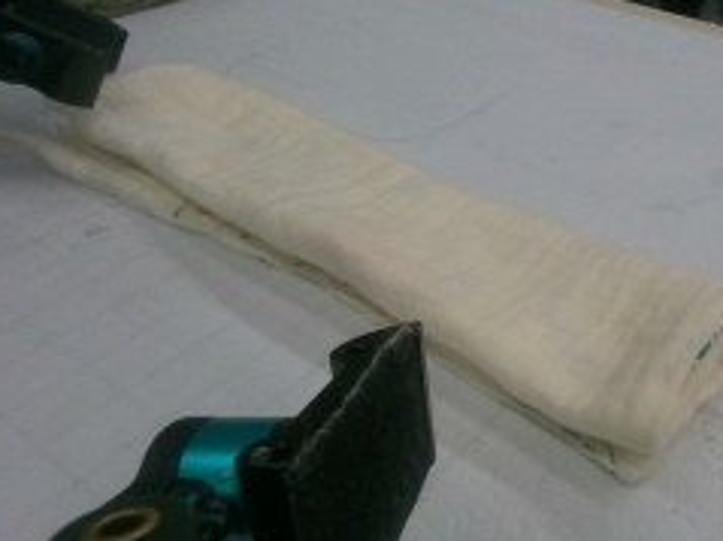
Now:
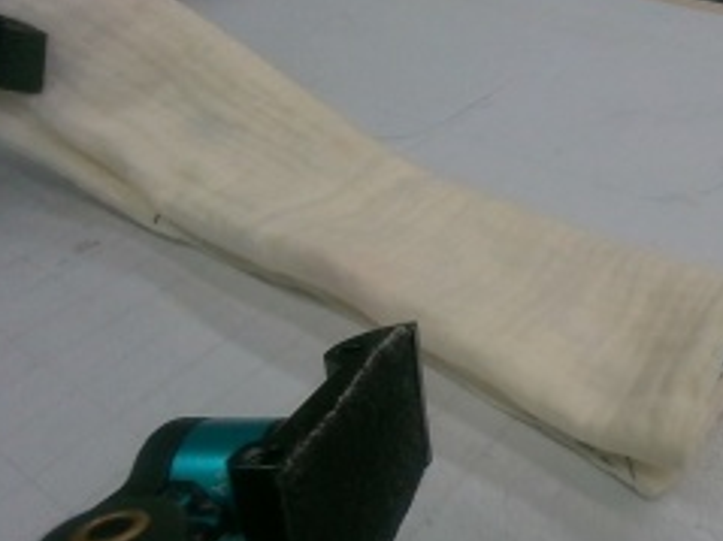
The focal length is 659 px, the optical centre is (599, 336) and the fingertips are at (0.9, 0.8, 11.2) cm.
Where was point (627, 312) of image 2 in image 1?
[612, 307]
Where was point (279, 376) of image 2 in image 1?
[286, 355]
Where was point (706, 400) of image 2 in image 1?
[679, 389]
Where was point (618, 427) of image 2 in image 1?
[594, 409]
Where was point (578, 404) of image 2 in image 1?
[558, 388]
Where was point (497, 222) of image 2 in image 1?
[496, 221]
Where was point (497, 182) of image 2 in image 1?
[495, 186]
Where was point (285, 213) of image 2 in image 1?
[298, 197]
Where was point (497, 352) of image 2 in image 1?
[486, 336]
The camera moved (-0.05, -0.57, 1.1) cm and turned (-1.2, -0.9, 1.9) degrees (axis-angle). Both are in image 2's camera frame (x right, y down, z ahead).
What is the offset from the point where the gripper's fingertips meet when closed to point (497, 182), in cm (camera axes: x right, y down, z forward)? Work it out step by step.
In image 1: (495, 186)
Lens distortion: small
Without the rotation = (495, 186) rotated by (1.2, 0.9, -1.9) degrees = (500, 175)
Shift in y = 175 - 182 = -7 px, too small to triangulate
Estimated depth ≈ 27.2 cm
Right of the camera = (x - centre x) × depth / focal length = (497 - 599) × 27.2 / 659 = -4.2 cm
Down from the camera = (y - centre y) × depth / focal length = (182 - 336) × 27.2 / 659 = -6.4 cm
Offset = (right, down, depth) - fingertips = (-4.2, -6.4, 27.2) - (0.9, 0.8, 11.2) = (-5.1, -7.2, 16.0) cm
If I closed now, would that point be between the fingertips? no
